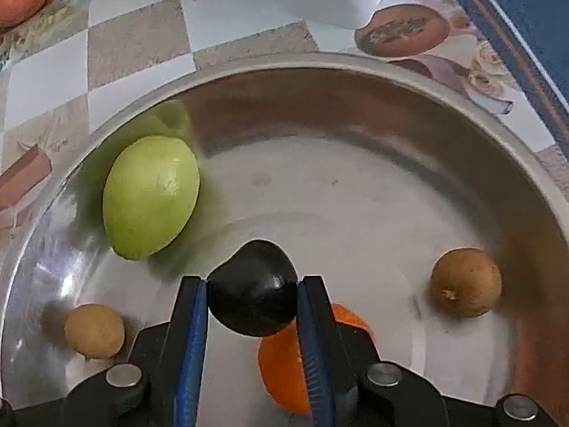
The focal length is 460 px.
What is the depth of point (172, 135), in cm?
20.1
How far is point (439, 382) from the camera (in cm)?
14.4
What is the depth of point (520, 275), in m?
0.143
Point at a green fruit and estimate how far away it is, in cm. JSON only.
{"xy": [151, 196], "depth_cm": 17.4}
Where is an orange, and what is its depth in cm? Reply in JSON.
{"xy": [286, 376], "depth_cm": 13.3}
